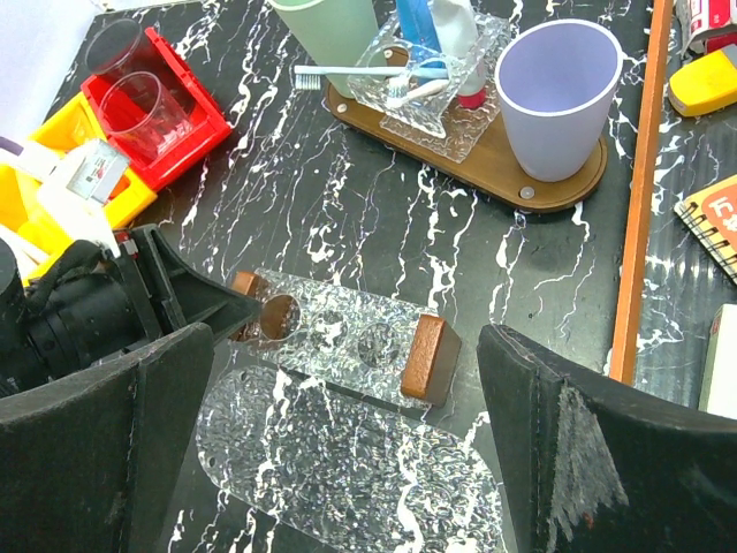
If I wanted my jaws lined up with the green cup at pixel 334,29, how far would I slide sideways in millimetres?
left 16mm
Along the line the hand is pointing, how far ahead of the fingertips does the wooden tray at pixel 492,169 lie in millimetres?
248mm
i need the depth for the green cup at pixel 334,29
Use millimetres.
387mm
